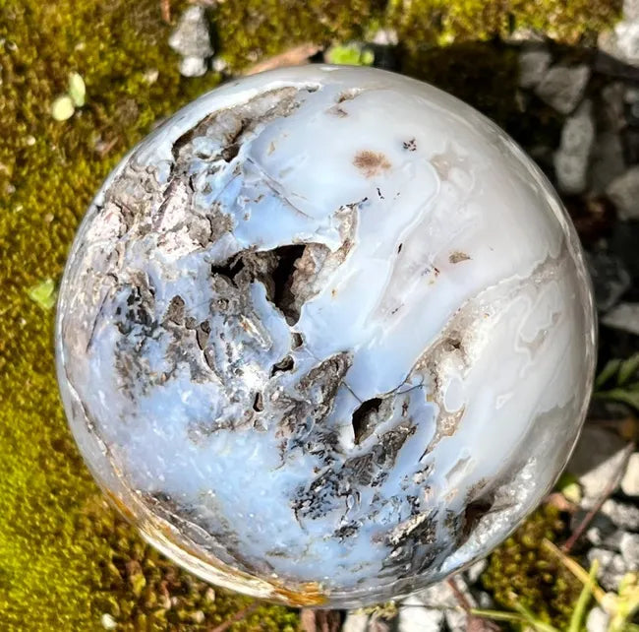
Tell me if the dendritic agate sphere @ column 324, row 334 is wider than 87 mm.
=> no
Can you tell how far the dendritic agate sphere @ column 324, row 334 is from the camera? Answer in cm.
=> 15.9 cm
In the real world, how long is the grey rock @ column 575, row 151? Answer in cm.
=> 1.6 cm
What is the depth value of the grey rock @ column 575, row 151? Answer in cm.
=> 22.6 cm
